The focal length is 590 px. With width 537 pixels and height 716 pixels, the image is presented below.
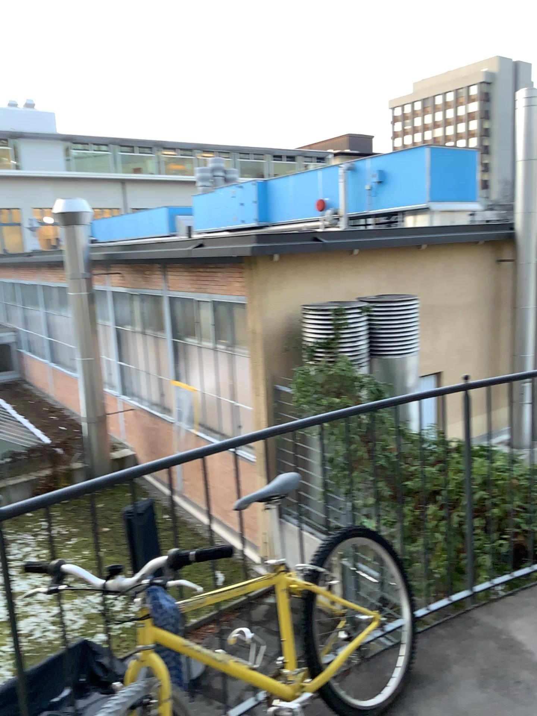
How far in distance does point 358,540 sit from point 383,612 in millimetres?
269

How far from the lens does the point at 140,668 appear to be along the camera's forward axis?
5.00 ft

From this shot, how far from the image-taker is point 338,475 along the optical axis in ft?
7.42

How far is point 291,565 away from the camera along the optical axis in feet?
6.49

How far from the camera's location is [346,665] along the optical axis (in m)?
2.22

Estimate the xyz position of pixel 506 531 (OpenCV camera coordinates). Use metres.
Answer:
(1.12, 0.85, 2.79)

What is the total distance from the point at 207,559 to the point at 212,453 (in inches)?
21.5

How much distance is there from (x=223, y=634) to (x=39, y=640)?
601 millimetres

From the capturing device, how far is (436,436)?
2.51 meters

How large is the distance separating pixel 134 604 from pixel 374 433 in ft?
3.59

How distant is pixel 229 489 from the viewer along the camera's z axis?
1958mm

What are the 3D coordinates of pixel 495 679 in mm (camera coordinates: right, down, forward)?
(845, 1223, 2201)

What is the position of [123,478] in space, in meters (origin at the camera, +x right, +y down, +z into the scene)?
(-0.43, 0.38, 1.75)

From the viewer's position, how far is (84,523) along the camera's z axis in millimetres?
1655

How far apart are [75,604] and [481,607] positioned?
1.82m

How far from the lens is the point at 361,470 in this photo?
2.32 meters

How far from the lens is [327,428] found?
2.21 metres
